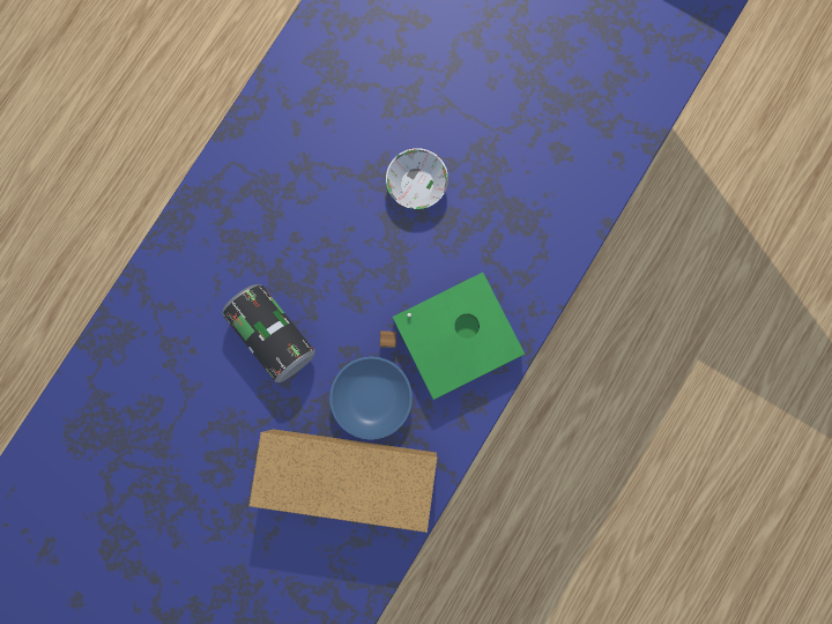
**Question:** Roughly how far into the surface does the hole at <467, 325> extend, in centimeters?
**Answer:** 1.9

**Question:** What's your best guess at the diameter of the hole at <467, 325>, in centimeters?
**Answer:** 3.3

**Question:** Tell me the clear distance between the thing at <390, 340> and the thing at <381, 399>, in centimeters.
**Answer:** 1.6

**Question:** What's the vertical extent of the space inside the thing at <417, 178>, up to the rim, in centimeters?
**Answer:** 2.7

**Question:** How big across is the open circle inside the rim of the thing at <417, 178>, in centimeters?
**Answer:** 8.2

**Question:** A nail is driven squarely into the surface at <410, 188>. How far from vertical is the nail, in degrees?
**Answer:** 1

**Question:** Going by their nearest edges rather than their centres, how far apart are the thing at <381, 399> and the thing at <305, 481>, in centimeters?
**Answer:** 0.6

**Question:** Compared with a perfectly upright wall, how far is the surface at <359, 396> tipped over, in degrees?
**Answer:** 90

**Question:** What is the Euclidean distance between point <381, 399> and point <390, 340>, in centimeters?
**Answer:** 8.2

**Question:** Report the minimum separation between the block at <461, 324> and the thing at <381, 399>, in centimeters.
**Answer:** 1.8

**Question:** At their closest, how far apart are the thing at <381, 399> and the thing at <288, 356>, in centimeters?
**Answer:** 4.0

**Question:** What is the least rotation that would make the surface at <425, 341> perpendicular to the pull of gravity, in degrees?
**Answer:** 0

